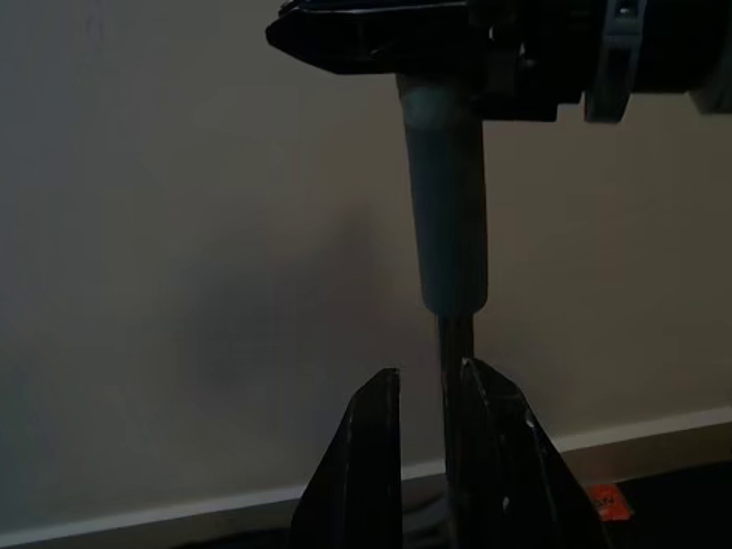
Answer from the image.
* **point-to-point distance the surface at x=345, y=214–the surface at x=169, y=237:** 0.15 metres
* **the surface at x=169, y=237 distance to camera:** 0.53 metres
* **the surface at x=161, y=147 behind the surface at x=723, y=45 (depth):** 0.32 metres
* **the surface at x=345, y=214 camera depth:** 0.52 metres
* **the surface at x=239, y=126 camera distance:** 0.46 metres
* **the surface at x=68, y=28 to the surface at x=239, y=126 dist:** 0.13 metres
* **the surface at x=421, y=116 to the surface at x=161, y=147 dist:** 0.34 metres
* **farther object (the surface at x=421, y=116 | the surface at x=68, y=28):** The surface at x=68, y=28
